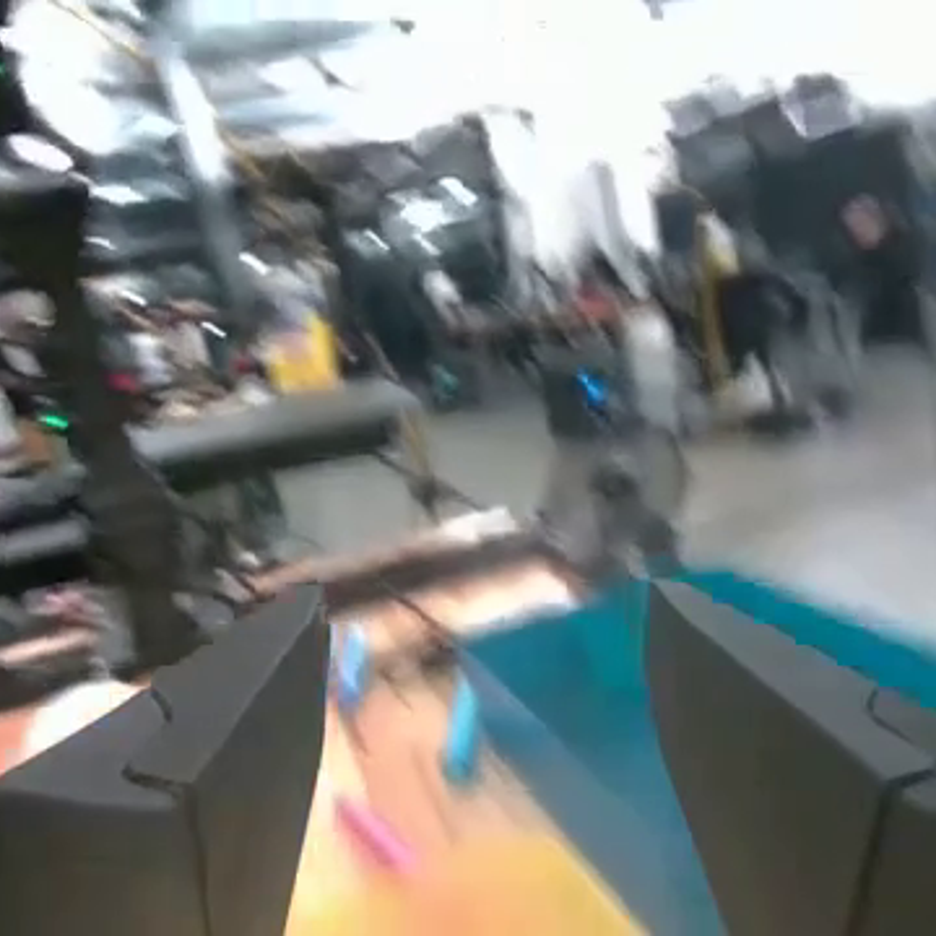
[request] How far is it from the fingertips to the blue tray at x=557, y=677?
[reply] Approx. 0.447 m
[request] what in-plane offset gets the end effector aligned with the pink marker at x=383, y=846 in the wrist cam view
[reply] Left by 0.026 m, down by 0.272 m
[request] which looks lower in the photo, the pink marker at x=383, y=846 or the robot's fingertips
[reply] The pink marker at x=383, y=846
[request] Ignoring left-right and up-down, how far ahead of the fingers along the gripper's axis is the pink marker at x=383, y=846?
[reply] Approx. 0.239 m
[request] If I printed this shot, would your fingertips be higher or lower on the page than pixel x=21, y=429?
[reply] Lower
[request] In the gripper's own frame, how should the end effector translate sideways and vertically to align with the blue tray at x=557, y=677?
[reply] Right by 0.081 m, down by 0.252 m
